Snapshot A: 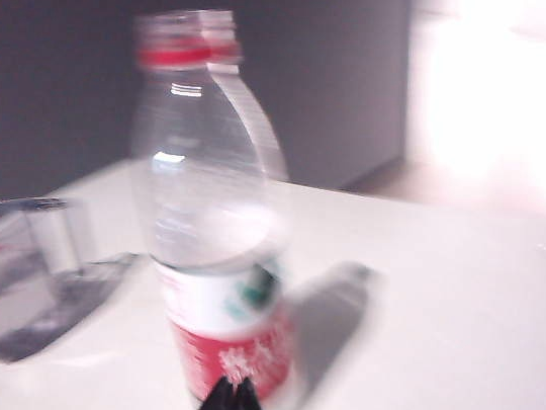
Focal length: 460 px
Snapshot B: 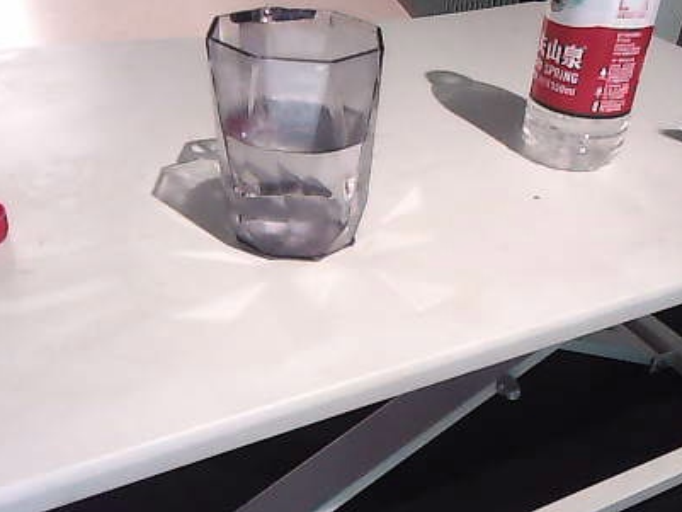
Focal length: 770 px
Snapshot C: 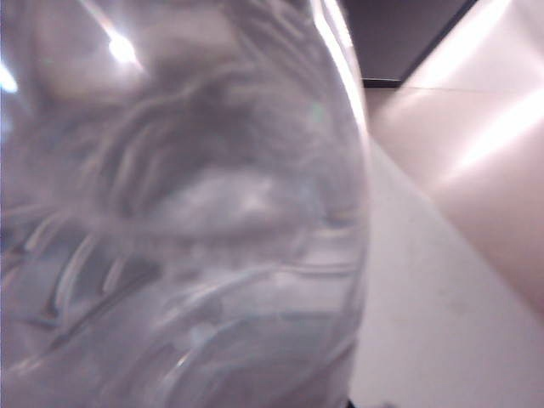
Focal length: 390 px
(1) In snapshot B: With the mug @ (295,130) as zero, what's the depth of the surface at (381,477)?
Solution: By about 195 mm.
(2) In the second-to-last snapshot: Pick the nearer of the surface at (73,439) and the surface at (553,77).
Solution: The surface at (73,439), by the look of it.
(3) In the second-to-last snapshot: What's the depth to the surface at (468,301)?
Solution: The depth is 362 mm.
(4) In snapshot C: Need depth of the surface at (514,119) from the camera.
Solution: It's roughly 2936 mm from the lens.
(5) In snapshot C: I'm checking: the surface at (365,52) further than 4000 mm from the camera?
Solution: No.
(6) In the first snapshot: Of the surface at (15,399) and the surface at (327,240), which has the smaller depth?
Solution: The surface at (15,399) sits closer.
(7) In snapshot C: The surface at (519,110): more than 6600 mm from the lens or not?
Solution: No.
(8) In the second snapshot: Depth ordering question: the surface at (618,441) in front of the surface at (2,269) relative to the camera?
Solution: No.
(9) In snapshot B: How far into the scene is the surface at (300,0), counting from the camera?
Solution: It's about 3689 mm away.
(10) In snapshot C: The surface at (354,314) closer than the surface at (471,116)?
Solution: Yes.
